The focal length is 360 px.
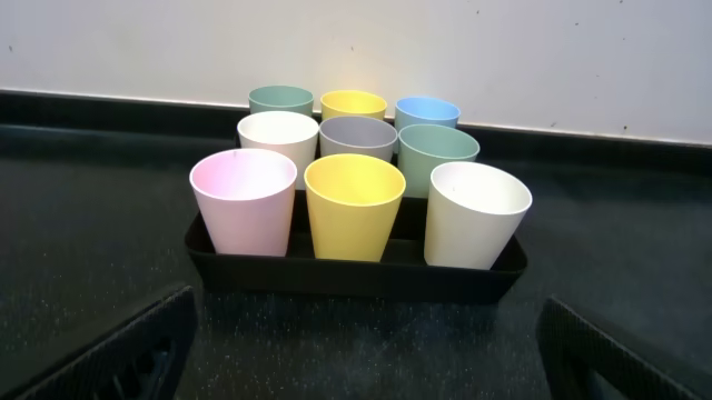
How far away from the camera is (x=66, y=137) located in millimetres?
500

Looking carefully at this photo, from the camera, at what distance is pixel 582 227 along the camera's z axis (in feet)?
1.335

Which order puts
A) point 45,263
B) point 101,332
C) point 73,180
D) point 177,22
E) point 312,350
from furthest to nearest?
1. point 177,22
2. point 73,180
3. point 45,263
4. point 312,350
5. point 101,332

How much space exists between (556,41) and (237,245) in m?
0.509

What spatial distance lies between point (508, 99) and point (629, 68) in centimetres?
17.0

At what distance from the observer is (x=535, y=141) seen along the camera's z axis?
21.48 inches

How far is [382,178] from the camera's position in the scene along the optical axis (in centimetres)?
31.4

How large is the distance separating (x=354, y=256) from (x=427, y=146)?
0.183 metres

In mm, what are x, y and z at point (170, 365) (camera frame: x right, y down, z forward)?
(-43, 40, 87)

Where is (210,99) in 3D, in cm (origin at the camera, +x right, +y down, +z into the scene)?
(-20.9, -15.3, 54.0)

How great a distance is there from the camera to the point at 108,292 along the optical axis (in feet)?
0.921

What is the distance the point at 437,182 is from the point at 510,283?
0.331ft

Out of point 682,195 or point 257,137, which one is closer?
point 257,137

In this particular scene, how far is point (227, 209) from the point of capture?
9.81 inches

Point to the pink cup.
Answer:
(241, 200)

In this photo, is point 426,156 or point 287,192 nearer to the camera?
point 287,192

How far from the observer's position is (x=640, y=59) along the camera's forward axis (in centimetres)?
51.0

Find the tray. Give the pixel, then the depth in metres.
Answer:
(356,281), 0.281 metres

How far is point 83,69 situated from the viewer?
20.45 inches
